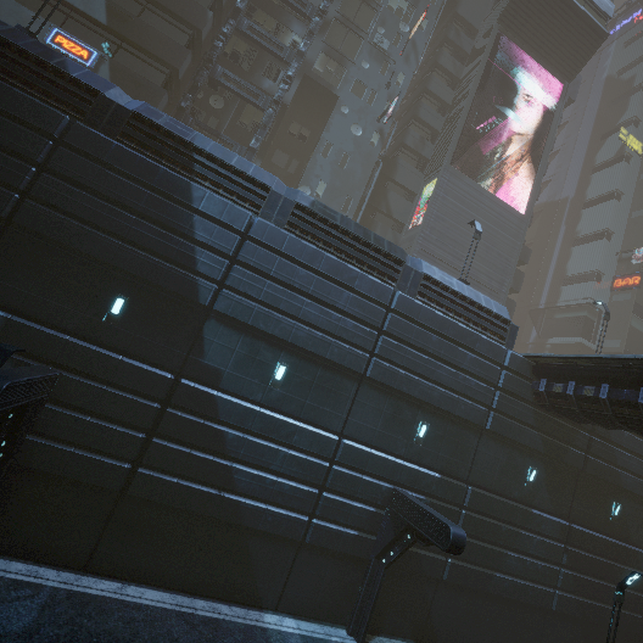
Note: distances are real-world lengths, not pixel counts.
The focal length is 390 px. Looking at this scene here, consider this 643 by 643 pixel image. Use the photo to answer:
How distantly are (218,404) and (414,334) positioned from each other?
25.4ft

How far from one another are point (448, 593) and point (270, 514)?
8175mm

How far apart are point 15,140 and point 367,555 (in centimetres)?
1733

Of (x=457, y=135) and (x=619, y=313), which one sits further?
(x=619, y=313)

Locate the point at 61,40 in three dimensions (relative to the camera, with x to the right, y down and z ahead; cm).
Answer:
(-1346, -1463, 2074)

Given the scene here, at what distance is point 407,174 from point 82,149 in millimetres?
25766

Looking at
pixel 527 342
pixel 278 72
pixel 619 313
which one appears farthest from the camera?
pixel 527 342

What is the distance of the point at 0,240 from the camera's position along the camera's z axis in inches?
454

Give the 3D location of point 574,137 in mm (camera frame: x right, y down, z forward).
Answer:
(41021, -29884, 60446)

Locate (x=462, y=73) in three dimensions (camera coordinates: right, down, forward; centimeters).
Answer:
(1301, -2281, 3477)

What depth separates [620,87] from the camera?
55.5 metres

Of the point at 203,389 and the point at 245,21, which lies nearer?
the point at 203,389

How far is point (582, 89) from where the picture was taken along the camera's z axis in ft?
208

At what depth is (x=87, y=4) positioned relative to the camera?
21318mm

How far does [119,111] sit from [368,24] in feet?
86.5

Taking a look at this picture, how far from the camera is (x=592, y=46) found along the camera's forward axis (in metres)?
33.1

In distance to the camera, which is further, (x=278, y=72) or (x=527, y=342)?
(x=527, y=342)

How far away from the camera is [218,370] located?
43.0 feet

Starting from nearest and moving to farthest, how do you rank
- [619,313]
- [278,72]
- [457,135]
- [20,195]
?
[20,195]
[278,72]
[457,135]
[619,313]

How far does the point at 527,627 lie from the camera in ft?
53.4

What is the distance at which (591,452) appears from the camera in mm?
17804

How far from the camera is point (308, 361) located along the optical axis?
1408cm

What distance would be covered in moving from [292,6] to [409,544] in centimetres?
3235
